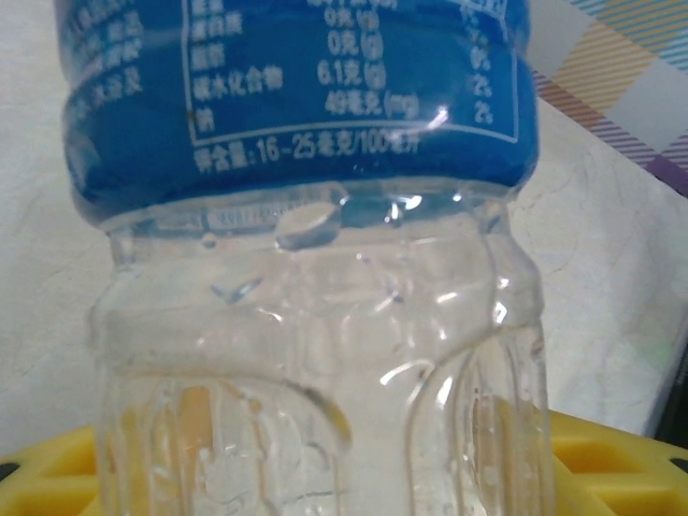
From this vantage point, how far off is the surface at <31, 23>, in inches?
16.1 inches
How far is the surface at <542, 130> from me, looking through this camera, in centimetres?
50.1 centimetres
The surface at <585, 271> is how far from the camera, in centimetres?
39.5 centimetres
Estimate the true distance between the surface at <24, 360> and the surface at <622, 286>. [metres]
0.484 metres
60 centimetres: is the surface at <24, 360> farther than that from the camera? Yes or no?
No
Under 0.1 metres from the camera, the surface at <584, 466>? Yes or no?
Yes
